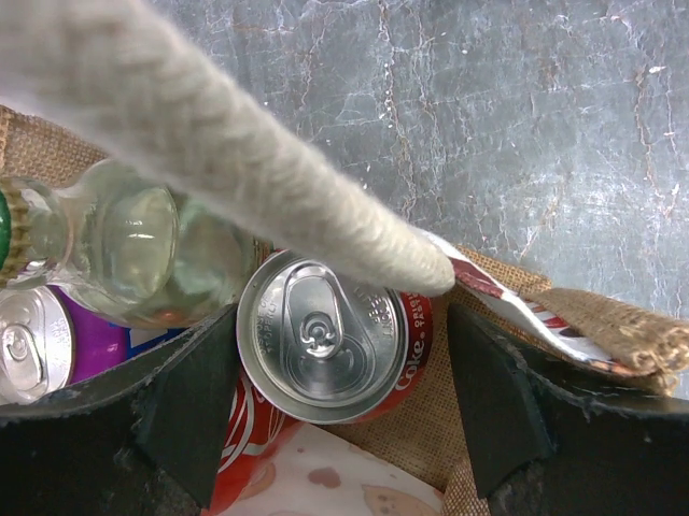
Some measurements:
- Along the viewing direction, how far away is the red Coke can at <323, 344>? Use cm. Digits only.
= 12.4
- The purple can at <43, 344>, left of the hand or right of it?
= left
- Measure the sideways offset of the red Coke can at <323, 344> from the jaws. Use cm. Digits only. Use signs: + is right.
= -0.6
